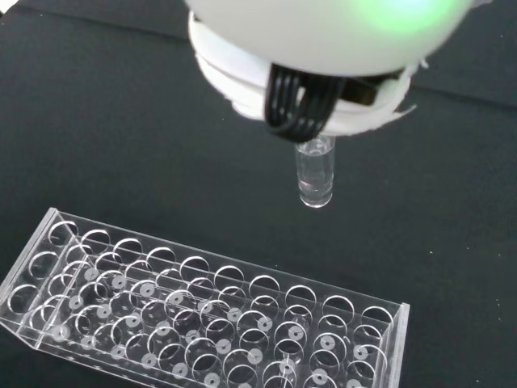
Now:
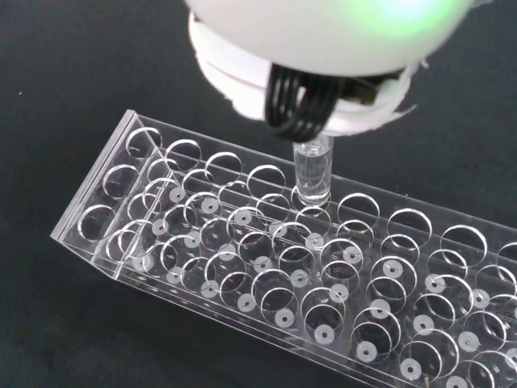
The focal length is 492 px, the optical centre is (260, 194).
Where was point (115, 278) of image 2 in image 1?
[37, 348]
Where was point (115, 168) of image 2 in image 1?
[39, 254]
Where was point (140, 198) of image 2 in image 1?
[59, 278]
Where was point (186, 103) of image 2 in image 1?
[100, 198]
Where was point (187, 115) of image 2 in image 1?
[100, 207]
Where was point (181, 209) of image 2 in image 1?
[93, 286]
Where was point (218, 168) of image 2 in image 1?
[125, 250]
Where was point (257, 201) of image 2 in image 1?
[158, 276]
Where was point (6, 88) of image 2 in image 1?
out of view
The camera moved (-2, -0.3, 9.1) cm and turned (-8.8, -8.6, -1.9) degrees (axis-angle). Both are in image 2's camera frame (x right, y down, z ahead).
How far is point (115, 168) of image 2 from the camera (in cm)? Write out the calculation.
Same point in image 1: (39, 254)
Lens distortion: small
Corrected for the turn = (39, 254) rotated by (8.8, 8.6, 1.9) degrees = (123, 171)
Parallax in x = 123 - 115 = 8 px, too small to triangulate
Depth by eye: about 26.0 cm
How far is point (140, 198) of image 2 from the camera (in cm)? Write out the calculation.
Same point in image 1: (59, 278)
Lens distortion: small
Corrected for the turn = (59, 278) rotated by (8.8, 8.6, 1.9) degrees = (142, 194)
Parallax in y = 194 - 198 = -4 px, too small to triangulate
Depth by eye: about 29.9 cm
